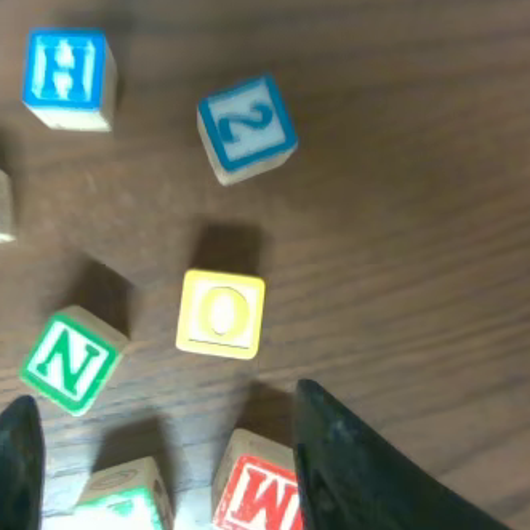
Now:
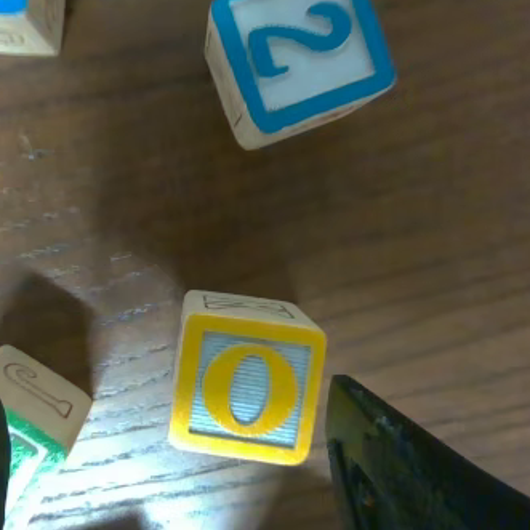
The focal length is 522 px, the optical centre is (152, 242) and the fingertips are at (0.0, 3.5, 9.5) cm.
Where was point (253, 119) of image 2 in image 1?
[223, 166]
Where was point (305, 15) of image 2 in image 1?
[248, 109]
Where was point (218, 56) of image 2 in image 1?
[203, 131]
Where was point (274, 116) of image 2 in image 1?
[233, 164]
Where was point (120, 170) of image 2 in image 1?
[147, 197]
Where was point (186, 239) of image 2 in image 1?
[187, 238]
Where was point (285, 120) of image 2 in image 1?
[240, 167]
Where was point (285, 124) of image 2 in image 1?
[240, 168]
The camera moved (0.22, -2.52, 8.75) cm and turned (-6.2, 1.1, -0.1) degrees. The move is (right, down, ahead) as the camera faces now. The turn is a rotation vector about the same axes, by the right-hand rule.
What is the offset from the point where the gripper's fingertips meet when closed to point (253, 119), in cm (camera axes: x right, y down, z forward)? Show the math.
In image 1: (223, 166)
Lens distortion: small
Corrected for the turn = (223, 166) rotated by (6.2, -1.1, 0.1) degrees = (214, 108)
Shift in x = 214 - 253 = -39 px
Pixels from centre = 214 - 152 = 62 px
Depth = (focal length · move right - pixels from centre · move ahead) / shift = (522 · 0.22 - 62 · 8.75) / (-39) = (114.84 - 542.5) / (-39) = -427.66 / (-39) = 11.0 cm
Right of the camera = (x - centre x) · depth / focal length = (253 - 152) · 11.0 / 522 = 2.1 cm
Down from the camera = (y - centre y) · depth / focal length = (119 - 242) · 11.0 / 522 = -2.6 cm
From the fingertips = (right, down, depth) - fingertips = (2.1, -2.6, 11.0) - (0.0, 3.5, 9.5) = (2.1, -6.1, 1.5) cm
Is that point where the fingertips would close? no
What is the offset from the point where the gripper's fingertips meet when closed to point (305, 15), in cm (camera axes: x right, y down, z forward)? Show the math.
In image 1: (248, 109)
Lens distortion: small
Corrected for the turn = (248, 109) rotated by (6.2, -1.1, 0.1) degrees = (241, 48)
Shift in x = 241 - 305 = -64 px
Pixels from centre = 241 - 152 = 89 px
Depth = (focal length · move right - pixels from centre · move ahead) / shift = (522 · 0.22 - 89 · 8.75) / (-64) = (114.84 - 778.75) / (-64) = -663.91 / (-64) = 10.4 cm
Right of the camera = (x - centre x) · depth / focal length = (305 - 152) · 10.4 / 522 = 3.0 cm
Down from the camera = (y - centre y) · depth / focal length = (15 - 242) · 10.4 / 522 = -4.5 cm
From the fingertips = (right, down, depth) - fingertips = (3.0, -4.5, 10.4) - (0.0, 3.5, 9.5) = (3.0, -8.0, 0.9) cm
Is that point where the fingertips would close? no
